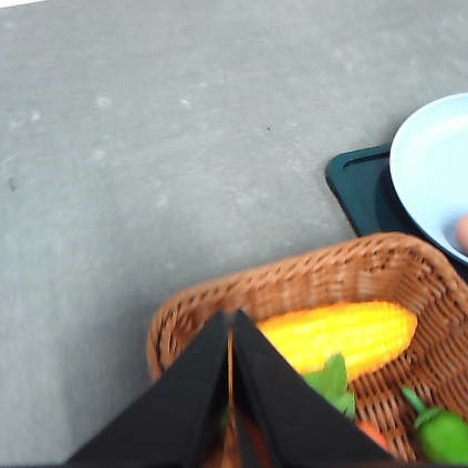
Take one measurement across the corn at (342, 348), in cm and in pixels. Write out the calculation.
Real size ≈ 4.6 cm
Edges: (334, 304), (348, 380)
Apparent size = √((348 − 334)² + (380 − 304)²) = 77 px
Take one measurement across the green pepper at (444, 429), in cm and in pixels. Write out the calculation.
Real size ≈ 2.9 cm
Edges: (420, 446), (462, 417)
Apparent size = √((462 − 420)² + (446 − 417)²) = 51 px
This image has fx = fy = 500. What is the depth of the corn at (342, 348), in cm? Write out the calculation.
Distance from the camera = focal length × real size / apparent size = 500 × 4.6 / 77 = 29.9 cm
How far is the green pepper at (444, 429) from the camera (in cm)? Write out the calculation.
Distance from the camera = focal length × real size / apparent size = 500 × 2.9 / 51 = 28.4 cm
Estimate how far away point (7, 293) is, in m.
0.381
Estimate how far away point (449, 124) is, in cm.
48.0
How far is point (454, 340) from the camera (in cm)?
31.5
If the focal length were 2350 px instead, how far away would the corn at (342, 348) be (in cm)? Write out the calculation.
Distance from the camera = focal length × real size / apparent size = 2350 × 4.6 / 77 = 140.4 cm
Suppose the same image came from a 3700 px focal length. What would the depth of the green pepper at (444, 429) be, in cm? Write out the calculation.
Distance from the camera = focal length × real size / apparent size = 3700 × 2.9 / 51 = 210.4 cm
